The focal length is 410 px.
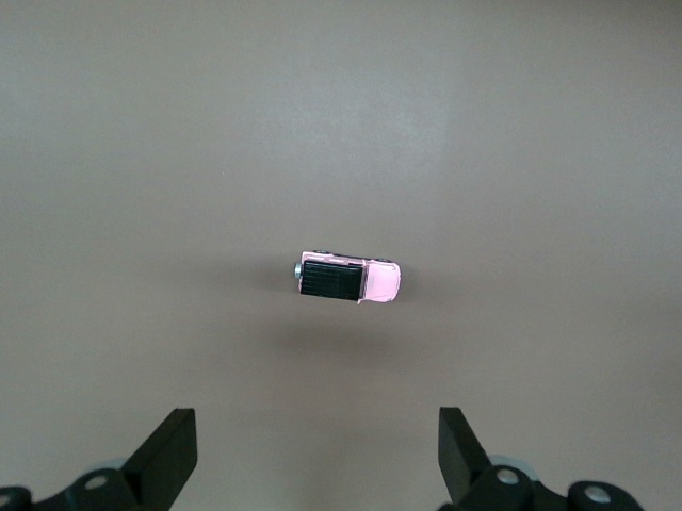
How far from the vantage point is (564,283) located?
0.541 metres

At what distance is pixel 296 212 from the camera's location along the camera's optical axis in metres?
0.531

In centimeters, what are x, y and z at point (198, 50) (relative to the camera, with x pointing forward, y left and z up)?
(50.2, 17.8, 25.7)

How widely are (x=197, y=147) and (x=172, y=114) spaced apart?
1.99 inches

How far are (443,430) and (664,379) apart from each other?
58.8 cm

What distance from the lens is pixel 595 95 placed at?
50.5cm

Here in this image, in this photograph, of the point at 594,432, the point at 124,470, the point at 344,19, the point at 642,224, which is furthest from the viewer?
the point at 594,432

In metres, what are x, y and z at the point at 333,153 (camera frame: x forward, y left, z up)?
(0.519, 0.014, 0.134)

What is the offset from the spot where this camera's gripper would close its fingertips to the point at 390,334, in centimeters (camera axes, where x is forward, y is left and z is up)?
(39.0, -7.2, -3.8)

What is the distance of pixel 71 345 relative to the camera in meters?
0.560

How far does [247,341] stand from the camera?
21.92 inches

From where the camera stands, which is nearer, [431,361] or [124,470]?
[124,470]

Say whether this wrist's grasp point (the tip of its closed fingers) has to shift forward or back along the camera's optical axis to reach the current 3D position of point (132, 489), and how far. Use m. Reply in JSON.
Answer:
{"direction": "back", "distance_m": 0.053}

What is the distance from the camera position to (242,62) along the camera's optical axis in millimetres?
504

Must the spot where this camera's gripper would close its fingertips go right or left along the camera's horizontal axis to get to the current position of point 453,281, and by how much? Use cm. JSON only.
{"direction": "right", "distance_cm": 15.3}

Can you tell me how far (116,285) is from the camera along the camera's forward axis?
1.795 ft

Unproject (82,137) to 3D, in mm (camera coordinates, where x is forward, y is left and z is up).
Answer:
(519, 332, 155)

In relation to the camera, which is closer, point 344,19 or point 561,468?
point 344,19

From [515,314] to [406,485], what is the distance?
28.9cm

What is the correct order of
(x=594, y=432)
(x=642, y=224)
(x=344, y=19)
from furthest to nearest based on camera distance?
(x=594, y=432) > (x=642, y=224) > (x=344, y=19)

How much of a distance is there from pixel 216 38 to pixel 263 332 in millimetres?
375

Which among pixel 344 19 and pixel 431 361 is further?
pixel 431 361

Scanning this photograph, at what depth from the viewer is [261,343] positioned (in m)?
0.557

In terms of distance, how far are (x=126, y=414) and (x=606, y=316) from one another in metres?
0.671

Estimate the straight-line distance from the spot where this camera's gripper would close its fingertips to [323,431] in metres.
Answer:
0.448

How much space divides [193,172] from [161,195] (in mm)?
51

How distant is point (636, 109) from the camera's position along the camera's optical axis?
50.7 cm
